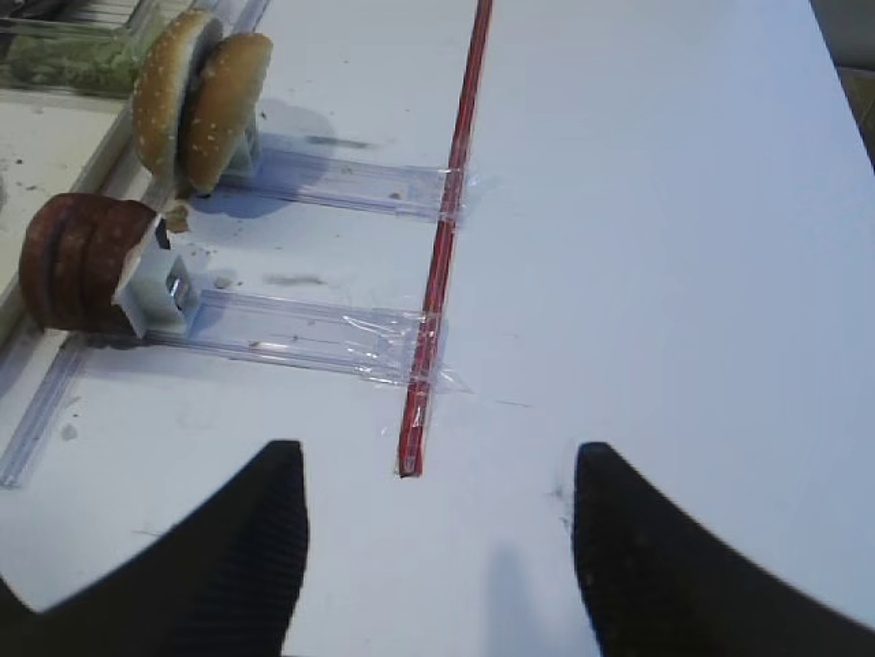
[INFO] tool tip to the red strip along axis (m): 0.163
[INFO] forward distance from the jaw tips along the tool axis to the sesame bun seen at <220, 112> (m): 0.234
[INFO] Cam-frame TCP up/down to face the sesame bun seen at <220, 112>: up
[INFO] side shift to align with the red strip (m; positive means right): -0.012
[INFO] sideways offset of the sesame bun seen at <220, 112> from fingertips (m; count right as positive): -0.104
